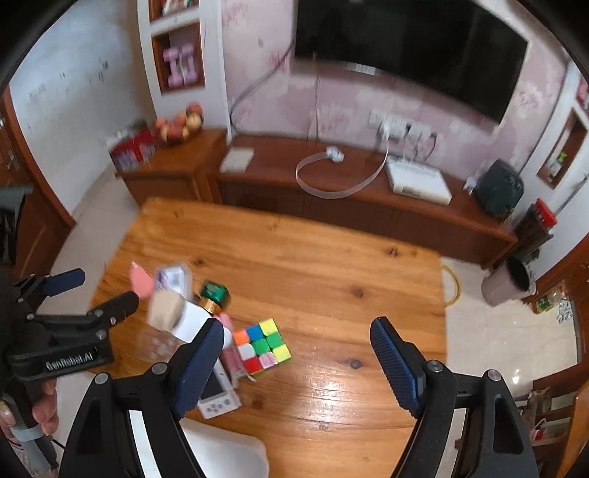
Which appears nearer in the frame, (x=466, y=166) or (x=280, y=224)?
(x=280, y=224)

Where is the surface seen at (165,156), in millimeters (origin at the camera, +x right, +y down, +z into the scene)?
(-597, -468, 824)

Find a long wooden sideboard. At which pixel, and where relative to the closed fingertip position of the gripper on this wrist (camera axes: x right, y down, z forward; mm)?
(344,174), offset (204, -414, 818)

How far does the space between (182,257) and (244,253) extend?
0.375 feet

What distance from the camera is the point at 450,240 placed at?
1023 mm

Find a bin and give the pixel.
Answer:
(510, 281)

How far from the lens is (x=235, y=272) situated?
35.6 centimetres

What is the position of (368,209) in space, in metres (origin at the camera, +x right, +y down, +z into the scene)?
(0.314, -0.223, 0.958)

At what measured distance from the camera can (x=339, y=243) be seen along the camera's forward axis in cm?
39.7

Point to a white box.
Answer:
(418, 182)

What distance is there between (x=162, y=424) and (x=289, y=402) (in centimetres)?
26.2

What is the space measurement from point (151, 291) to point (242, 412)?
23.3 cm

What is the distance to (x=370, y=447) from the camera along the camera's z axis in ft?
0.730

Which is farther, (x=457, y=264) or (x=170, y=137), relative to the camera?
(x=457, y=264)

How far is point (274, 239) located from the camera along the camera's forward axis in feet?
1.292

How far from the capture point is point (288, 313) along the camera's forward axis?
32.7 centimetres

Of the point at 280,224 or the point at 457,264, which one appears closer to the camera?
the point at 280,224

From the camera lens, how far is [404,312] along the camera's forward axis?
0.335 metres

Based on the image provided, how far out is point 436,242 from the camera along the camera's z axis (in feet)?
3.500

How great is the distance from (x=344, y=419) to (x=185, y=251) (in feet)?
1.218

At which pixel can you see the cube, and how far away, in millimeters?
(262, 346), 248 millimeters
